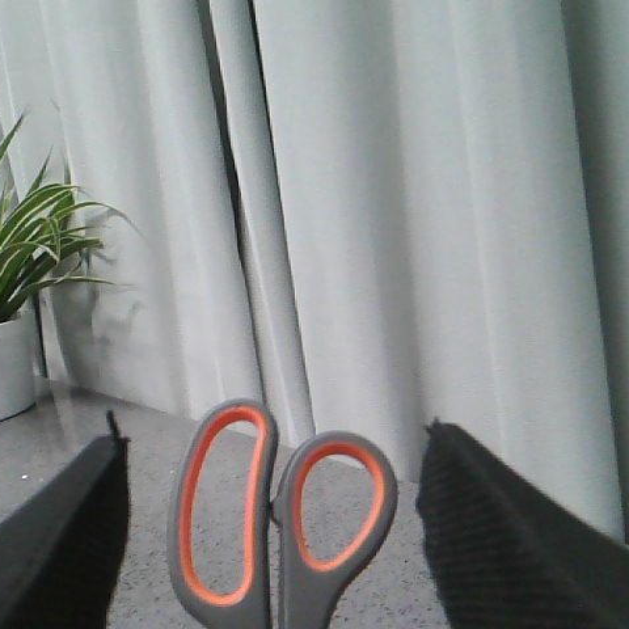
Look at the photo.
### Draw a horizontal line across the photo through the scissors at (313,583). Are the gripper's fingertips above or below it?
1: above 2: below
1

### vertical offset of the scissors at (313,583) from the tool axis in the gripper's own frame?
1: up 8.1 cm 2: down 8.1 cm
2

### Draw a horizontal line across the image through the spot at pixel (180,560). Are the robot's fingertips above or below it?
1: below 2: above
2

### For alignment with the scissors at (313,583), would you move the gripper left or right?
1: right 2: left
1

